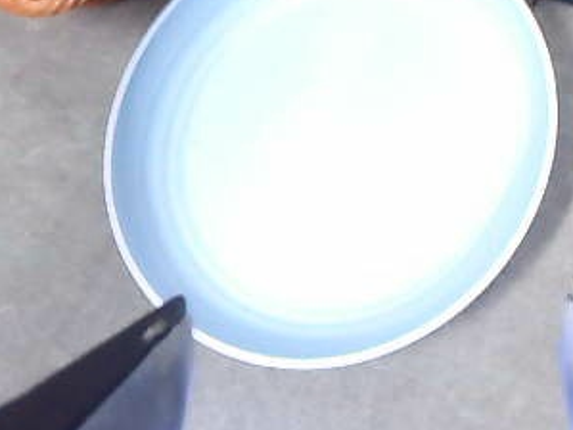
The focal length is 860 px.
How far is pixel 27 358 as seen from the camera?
0.413 meters

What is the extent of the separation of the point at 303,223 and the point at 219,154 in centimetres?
5.5

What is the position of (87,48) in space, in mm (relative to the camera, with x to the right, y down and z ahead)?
(-100, -84, 446)

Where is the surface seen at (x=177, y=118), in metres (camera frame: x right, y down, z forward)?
(-0.051, -0.046, 0.414)

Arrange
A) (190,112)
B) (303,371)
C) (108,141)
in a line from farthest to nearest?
(190,112) → (108,141) → (303,371)

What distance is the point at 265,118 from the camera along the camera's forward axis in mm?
398

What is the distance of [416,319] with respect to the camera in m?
0.341

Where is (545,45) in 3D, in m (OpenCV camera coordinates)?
(0.110, -0.072, 0.357)

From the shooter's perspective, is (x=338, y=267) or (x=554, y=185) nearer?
(x=554, y=185)

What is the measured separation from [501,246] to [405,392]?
0.226 ft

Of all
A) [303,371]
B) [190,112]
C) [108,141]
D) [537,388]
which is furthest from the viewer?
[190,112]

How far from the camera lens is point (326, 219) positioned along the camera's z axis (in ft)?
1.227

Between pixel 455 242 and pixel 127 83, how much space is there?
162mm

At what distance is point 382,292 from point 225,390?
0.256 ft

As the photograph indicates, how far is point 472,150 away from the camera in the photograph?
35.7cm

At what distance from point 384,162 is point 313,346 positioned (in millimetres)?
83

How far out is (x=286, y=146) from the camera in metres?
0.390

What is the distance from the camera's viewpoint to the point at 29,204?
1.425 feet

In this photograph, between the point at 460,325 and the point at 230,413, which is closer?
the point at 460,325

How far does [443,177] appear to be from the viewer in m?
0.359

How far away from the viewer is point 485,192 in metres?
0.351

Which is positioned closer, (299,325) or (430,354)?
(430,354)

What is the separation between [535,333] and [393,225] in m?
0.073
